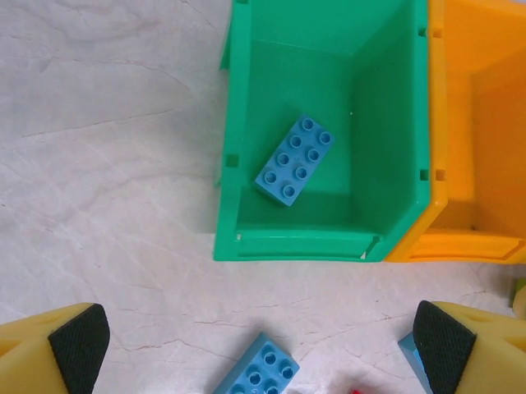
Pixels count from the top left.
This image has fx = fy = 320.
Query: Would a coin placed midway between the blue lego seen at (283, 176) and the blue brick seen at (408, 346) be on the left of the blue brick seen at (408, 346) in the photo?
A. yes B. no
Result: A
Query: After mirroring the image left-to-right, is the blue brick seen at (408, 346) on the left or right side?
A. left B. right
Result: A
